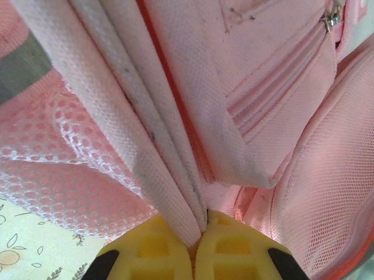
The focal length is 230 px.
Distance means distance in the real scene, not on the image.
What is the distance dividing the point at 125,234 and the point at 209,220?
0.096 feet

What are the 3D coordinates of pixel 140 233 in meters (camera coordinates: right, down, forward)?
(-0.015, 0.030, 0.072)

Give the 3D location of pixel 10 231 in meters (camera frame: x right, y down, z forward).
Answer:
(-0.119, 0.061, 0.150)

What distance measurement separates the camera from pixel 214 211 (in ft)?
0.28

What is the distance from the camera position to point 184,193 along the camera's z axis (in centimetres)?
7.7

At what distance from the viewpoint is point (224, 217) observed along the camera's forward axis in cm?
8.2

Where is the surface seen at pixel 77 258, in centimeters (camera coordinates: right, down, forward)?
(-8.8, 9.3, 17.8)

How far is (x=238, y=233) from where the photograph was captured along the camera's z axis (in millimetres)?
72

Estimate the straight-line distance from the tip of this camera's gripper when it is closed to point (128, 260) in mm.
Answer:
39

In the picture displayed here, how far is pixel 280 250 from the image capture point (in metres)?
0.06

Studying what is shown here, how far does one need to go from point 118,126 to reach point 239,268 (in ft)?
0.17

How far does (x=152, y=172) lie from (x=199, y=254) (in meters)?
0.03

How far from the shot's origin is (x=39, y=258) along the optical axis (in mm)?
164

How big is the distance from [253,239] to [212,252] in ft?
0.04

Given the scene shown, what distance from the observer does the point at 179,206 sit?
0.242 feet

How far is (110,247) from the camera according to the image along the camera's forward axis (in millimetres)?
65

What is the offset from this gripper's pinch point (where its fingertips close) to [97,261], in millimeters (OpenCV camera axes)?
(-25, -3, -35)

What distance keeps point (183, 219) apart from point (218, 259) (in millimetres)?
19

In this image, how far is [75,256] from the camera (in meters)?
0.18

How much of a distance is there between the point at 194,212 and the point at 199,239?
0.01 metres
